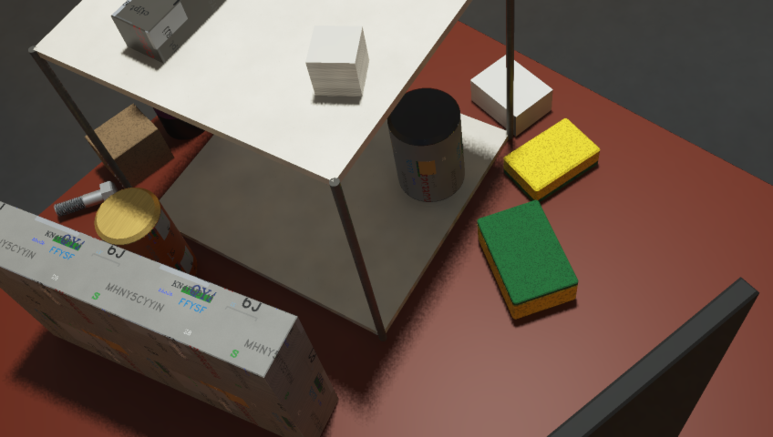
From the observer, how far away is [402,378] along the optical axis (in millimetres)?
802

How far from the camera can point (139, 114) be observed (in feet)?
3.126

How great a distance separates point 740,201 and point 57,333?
2.381 feet

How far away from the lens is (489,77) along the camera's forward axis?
3.101ft

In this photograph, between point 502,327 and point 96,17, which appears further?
point 502,327

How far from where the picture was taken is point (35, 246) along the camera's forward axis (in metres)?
0.708

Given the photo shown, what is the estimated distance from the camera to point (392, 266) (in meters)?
0.860

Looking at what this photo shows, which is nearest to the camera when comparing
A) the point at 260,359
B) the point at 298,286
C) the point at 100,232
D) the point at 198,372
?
the point at 260,359

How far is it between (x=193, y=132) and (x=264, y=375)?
457 mm

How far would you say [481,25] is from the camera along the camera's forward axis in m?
2.112

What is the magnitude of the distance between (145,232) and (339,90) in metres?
0.272

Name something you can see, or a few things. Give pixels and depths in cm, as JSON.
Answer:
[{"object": "bolt", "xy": [86, 199], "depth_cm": 94.4}, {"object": "sponge", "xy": [527, 259], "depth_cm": 81.1}]

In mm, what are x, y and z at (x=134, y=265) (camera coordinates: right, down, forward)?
(-210, 39, 685)

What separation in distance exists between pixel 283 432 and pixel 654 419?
0.503 meters

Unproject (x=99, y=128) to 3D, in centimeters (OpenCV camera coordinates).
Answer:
(-33.1, -10.4, 94.9)

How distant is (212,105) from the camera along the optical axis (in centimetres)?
64.9

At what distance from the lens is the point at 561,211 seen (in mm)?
880

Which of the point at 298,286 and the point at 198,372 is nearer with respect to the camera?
the point at 198,372
